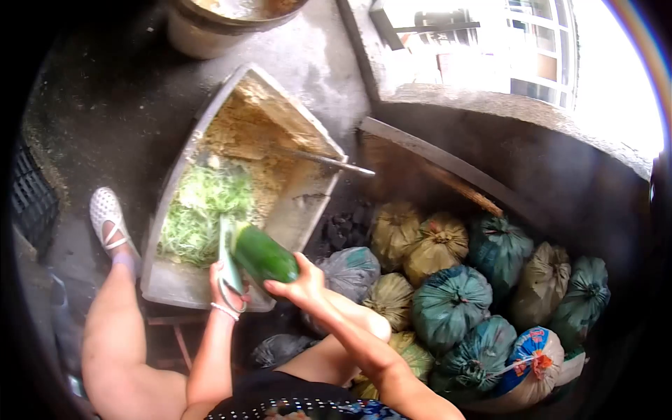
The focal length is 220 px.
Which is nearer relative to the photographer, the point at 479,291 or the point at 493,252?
the point at 479,291

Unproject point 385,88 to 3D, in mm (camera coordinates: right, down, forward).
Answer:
(204, -515, 849)

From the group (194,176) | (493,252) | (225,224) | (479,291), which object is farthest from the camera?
(493,252)

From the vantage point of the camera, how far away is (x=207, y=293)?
0.40 metres

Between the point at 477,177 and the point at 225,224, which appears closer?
the point at 225,224

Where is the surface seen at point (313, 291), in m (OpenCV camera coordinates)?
(-0.047, 0.155, 0.359)

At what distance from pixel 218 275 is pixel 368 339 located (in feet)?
0.99

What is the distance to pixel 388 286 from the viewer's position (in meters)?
0.87

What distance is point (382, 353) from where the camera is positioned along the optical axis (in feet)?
1.06

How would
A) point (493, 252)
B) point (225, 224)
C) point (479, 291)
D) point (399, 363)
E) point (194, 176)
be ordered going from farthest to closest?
point (493, 252) > point (479, 291) > point (225, 224) > point (194, 176) > point (399, 363)

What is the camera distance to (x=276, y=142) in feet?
1.74

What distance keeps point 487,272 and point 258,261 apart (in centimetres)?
83.1

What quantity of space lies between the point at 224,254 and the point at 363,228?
28.68 inches

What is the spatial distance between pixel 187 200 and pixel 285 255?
0.26 metres

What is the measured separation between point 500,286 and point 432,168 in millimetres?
602

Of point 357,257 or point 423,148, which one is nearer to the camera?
point 423,148

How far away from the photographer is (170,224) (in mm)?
364

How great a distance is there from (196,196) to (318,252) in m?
0.59

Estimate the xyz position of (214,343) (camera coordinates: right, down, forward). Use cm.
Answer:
(-22.1, 24.6, 27.1)

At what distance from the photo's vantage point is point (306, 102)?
0.62 m

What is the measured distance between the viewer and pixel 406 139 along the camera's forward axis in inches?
30.98

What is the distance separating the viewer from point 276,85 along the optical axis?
1.138 feet

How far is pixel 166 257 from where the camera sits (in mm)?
409
